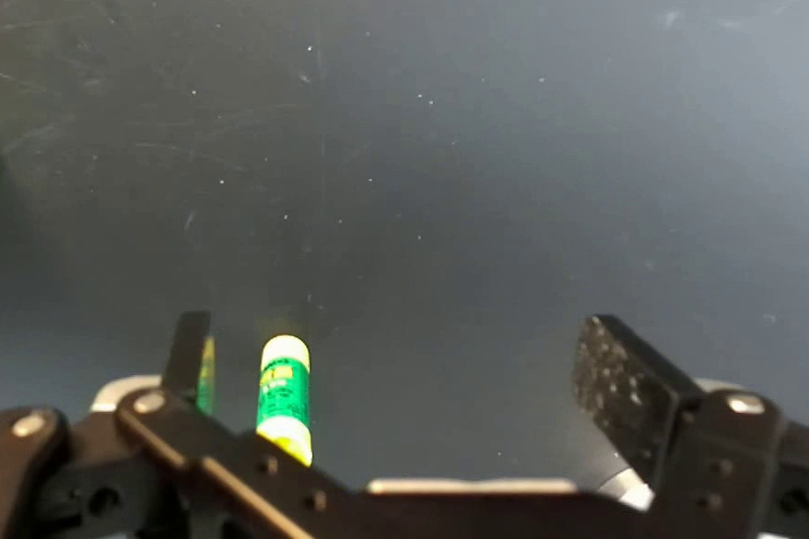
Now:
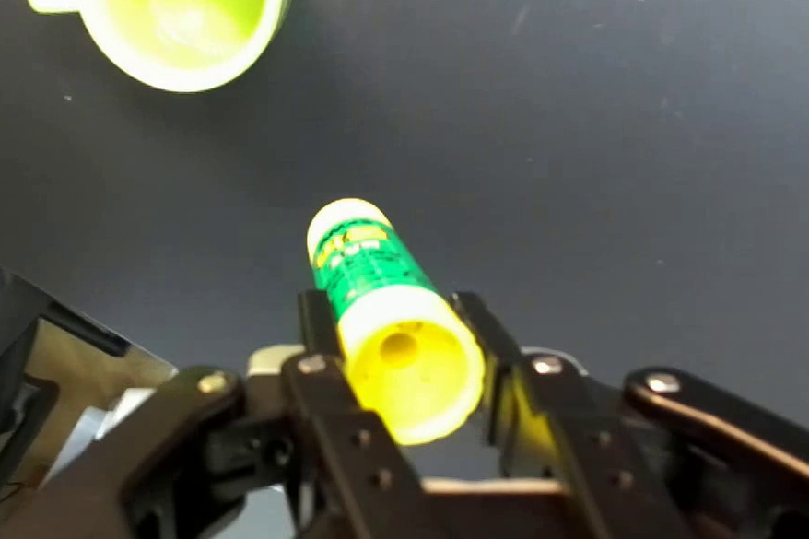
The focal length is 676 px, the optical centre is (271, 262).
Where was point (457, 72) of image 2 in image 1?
[141, 254]
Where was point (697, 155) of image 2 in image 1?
[339, 342]
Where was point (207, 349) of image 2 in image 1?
out of view
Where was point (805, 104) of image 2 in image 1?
[418, 312]
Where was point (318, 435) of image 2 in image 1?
on the gripper
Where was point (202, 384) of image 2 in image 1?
on the gripper
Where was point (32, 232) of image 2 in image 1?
out of view
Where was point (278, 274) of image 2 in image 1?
out of view
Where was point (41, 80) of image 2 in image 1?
out of view
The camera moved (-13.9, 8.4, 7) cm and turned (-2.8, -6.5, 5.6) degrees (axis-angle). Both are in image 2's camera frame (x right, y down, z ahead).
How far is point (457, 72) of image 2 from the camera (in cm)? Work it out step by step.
In image 1: (141, 254)
Lens distortion: small
With the camera's turn undone = (141, 254) rotated by (2.8, 6.5, -5.6) degrees = (217, 230)
Shift in x = 217 − 457 = -240 px
Pixels from centre = 217 − 271 = -54 px
Depth = (focal length × move right − pixels from centre × move ahead) ÷ shift = (676 × (-13.9) − (-54) × 7) ÷ (-240) = (-9396.4 − (-378)) ÷ (-240) = -9018.4 ÷ (-240) = 37.6 cm
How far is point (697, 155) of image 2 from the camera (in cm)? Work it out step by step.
In image 1: (339, 342)
Lens distortion: small
With the camera's turn undone = (339, 342) rotated by (2.8, 6.5, -5.6) degrees = (423, 299)
Shift in x = 423 − 697 = -274 px
Pixels from centre = 423 − 271 = 152 px
Depth = (focal length × move right − pixels from centre × move ahead) ÷ shift = (676 × (-13.9) − 152 × 7) ÷ (-274) = (-9396.4 − 1064) ÷ (-274) = -10460.4 ÷ (-274) = 38.2 cm
